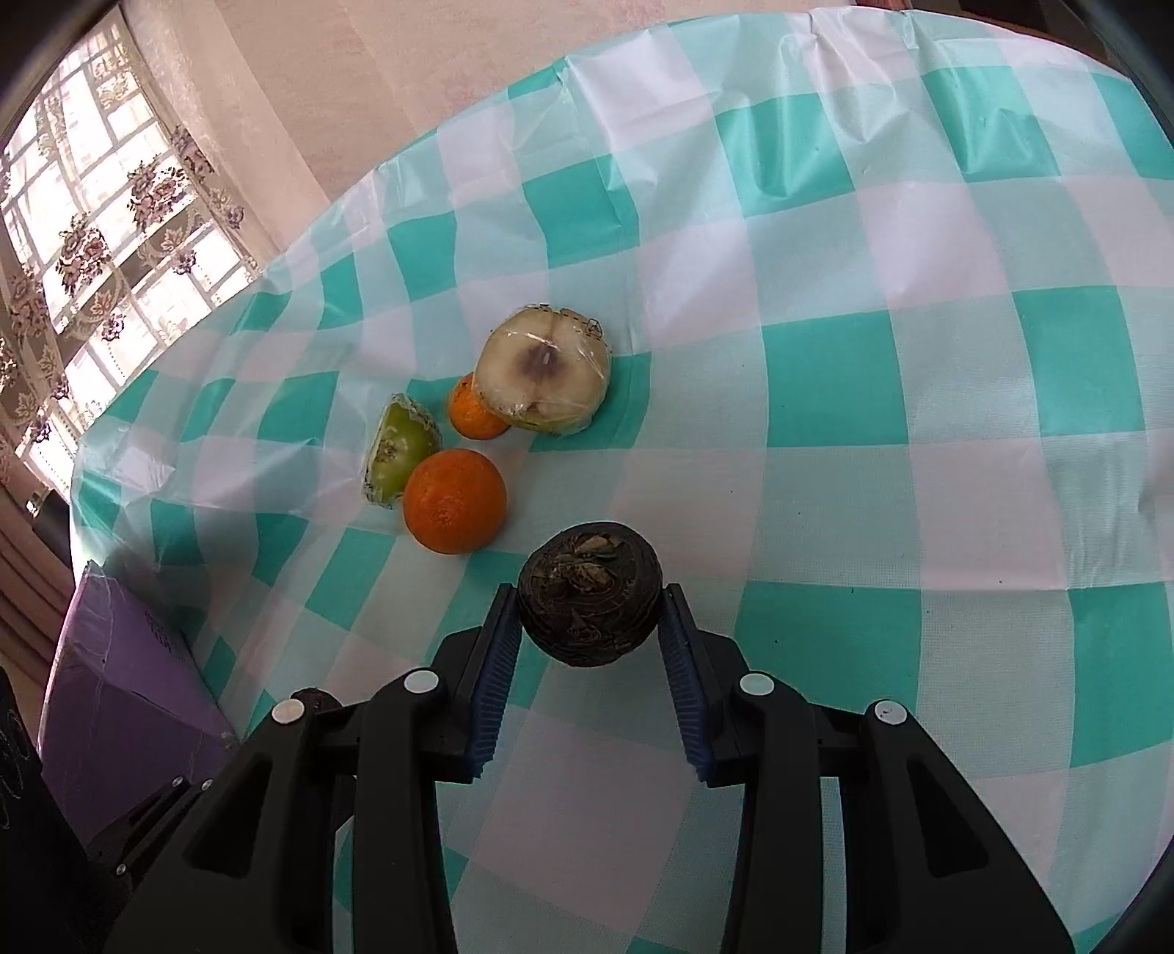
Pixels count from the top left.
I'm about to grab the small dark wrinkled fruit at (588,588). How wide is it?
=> About 3.9 cm
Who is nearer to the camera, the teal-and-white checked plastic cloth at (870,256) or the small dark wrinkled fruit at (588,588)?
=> The small dark wrinkled fruit
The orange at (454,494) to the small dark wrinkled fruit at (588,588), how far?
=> About 8.0 cm
